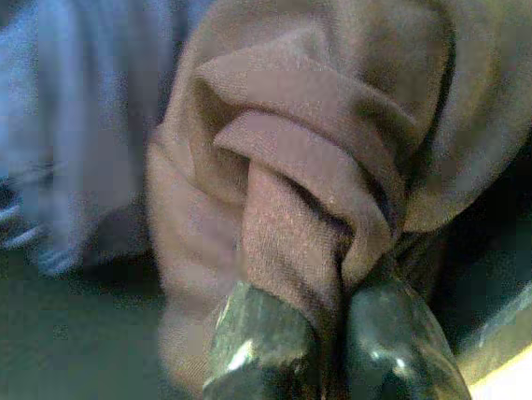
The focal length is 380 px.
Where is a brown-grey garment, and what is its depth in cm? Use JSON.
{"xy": [311, 142], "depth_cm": 6.7}
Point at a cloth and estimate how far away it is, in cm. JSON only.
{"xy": [77, 64], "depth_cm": 11.5}
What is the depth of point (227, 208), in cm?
9.4
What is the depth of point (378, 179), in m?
0.07
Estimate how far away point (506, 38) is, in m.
0.08
